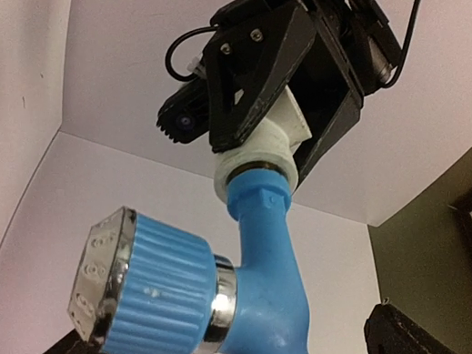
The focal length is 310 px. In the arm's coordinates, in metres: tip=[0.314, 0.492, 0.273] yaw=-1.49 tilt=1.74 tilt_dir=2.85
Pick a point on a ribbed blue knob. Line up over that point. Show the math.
Ribbed blue knob: pixel (156, 293)
Going straight down, the gripper lands: left of the picture
Error right in the picture ≈ 0.026 m
Error up in the picture ≈ 0.001 m
Picture right, in the arm's axes = (cos(yaw), sin(yaw)) = (cos(-1.49), sin(-1.49)) = (0.081, -0.997)
Picture up, in the arm's axes = (-sin(yaw), cos(yaw)) = (0.997, 0.081)
Move = error right × picture right + error up × picture up = 0.026 × (0.081, -0.997) + 0.001 × (0.997, 0.081) = (0.003, -0.026) m
Goal = tip + move = (0.314, 0.492) + (0.003, -0.026) = (0.317, 0.466) m
Distance to move = √(0.003² + (-0.026)²) = 0.026 m
Already lined up (within 0.02 m)? 0.026 ≥ 0.02, so no
